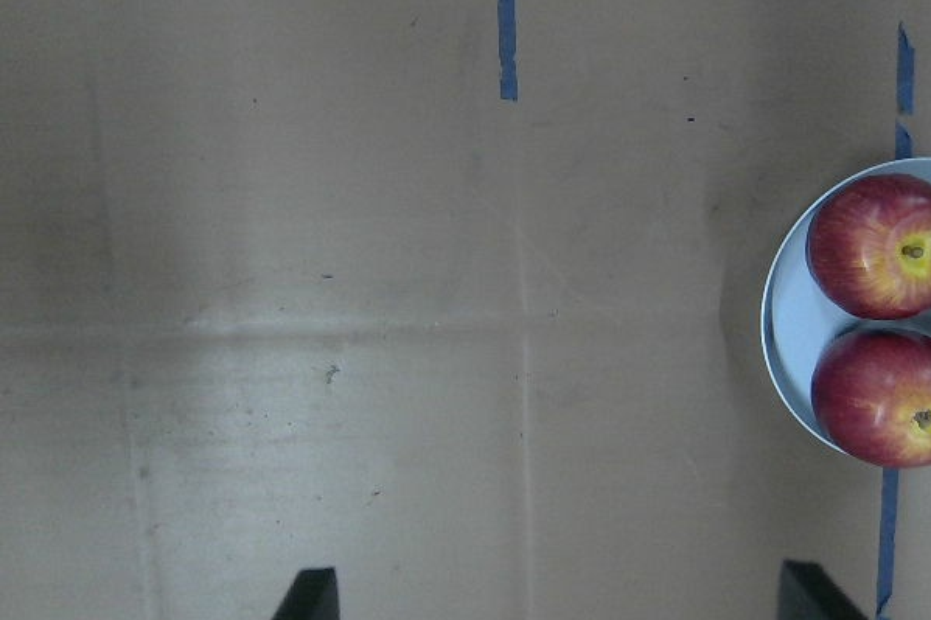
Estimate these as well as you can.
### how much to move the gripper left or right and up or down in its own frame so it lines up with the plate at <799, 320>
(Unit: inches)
right 6.6 in and up 1.2 in

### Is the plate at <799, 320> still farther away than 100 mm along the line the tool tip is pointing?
yep

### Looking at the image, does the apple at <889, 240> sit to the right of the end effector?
yep

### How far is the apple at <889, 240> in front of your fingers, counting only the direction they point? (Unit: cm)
22.0 cm

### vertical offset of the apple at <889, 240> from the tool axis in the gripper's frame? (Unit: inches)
up 3.1 in

